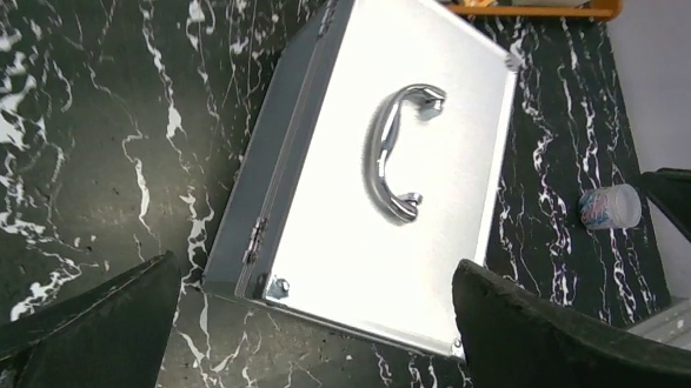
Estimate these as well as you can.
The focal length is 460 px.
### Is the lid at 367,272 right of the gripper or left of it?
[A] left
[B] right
B

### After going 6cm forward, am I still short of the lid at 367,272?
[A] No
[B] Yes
B

